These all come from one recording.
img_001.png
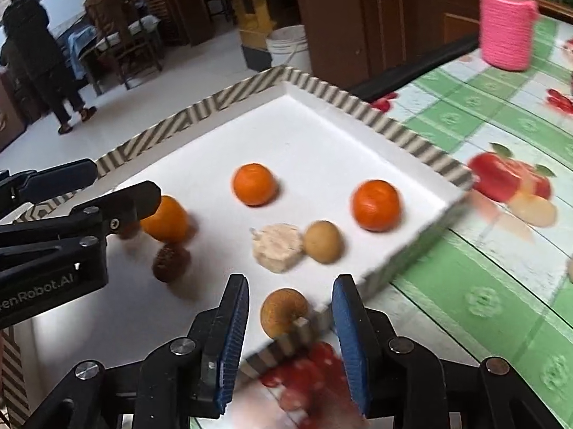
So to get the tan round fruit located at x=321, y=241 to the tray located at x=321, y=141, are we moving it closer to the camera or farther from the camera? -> farther
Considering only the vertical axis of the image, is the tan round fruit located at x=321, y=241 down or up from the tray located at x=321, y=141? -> down
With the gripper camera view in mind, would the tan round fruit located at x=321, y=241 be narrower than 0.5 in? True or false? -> false
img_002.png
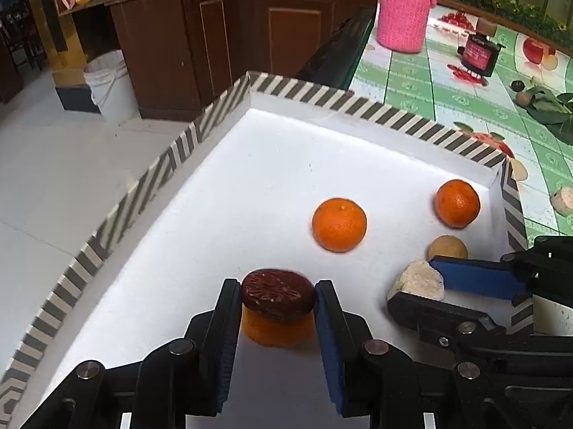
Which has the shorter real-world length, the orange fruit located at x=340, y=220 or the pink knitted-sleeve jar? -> the orange fruit
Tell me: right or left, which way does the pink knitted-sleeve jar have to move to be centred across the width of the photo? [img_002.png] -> left
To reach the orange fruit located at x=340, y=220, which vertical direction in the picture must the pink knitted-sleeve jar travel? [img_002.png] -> down
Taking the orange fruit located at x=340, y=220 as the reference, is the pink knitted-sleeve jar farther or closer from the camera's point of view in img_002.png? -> farther
